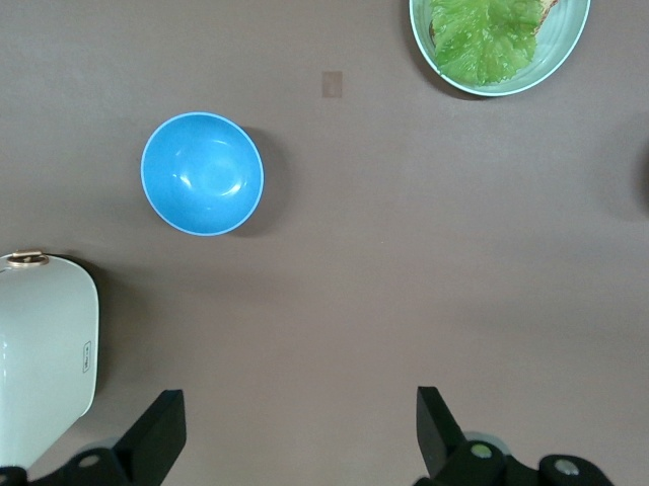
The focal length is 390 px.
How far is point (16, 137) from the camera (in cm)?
47.1
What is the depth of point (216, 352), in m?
0.536
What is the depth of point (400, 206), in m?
0.493
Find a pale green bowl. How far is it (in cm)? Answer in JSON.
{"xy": [560, 32], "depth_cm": 43.5}
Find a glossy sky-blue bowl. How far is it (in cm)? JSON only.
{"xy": [201, 162], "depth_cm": 47.6}
